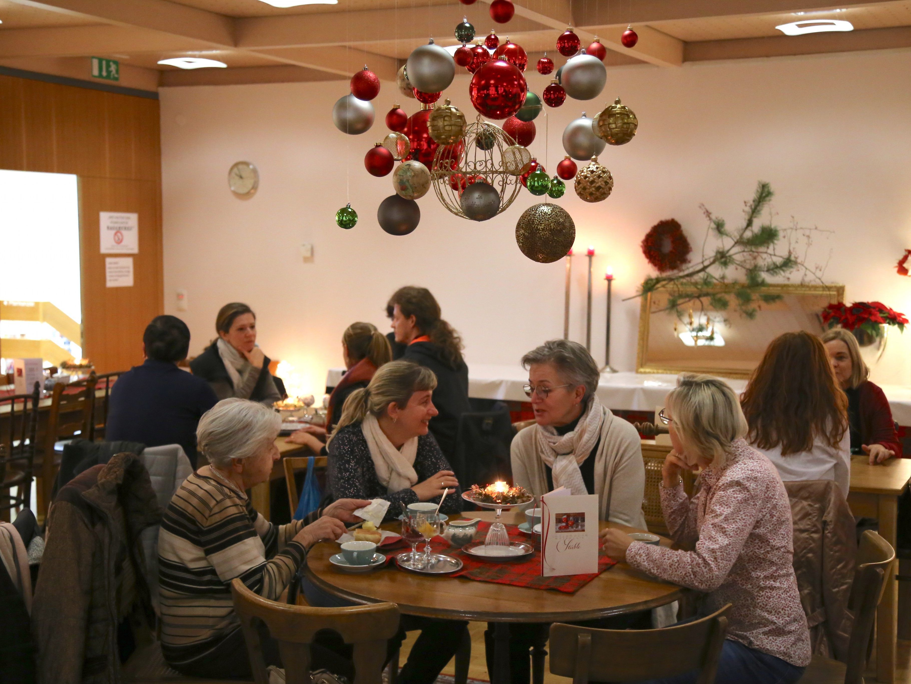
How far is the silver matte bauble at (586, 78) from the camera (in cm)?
281.8
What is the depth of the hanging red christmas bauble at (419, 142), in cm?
296.7
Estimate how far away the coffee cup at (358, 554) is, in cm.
254.7
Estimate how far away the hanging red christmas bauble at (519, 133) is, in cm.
304.3
